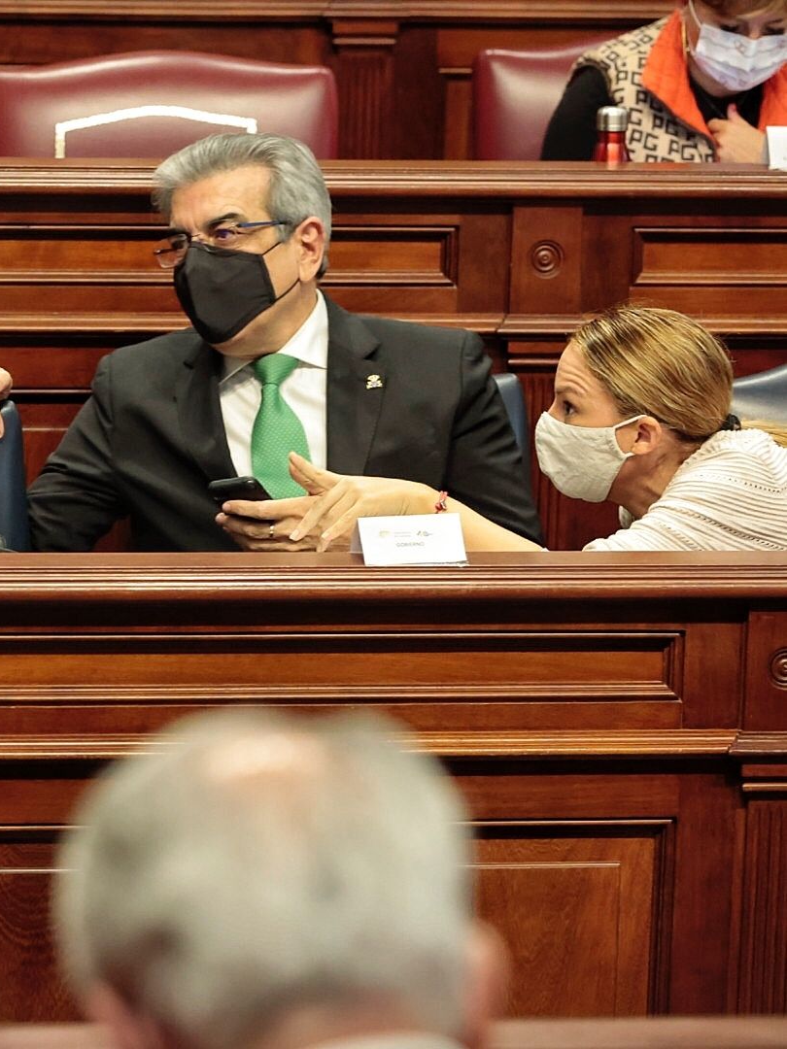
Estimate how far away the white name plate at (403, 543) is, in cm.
425.8
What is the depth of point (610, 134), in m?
7.258
